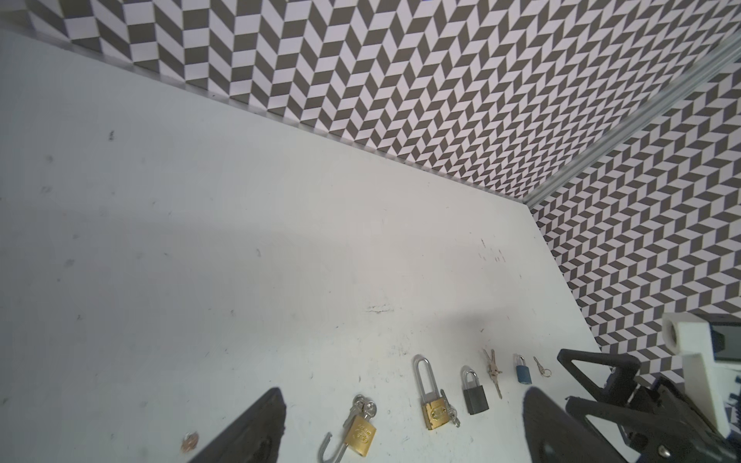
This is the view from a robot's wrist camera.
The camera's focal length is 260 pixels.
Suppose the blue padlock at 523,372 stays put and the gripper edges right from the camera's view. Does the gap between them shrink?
yes

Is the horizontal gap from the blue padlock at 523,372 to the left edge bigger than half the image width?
yes

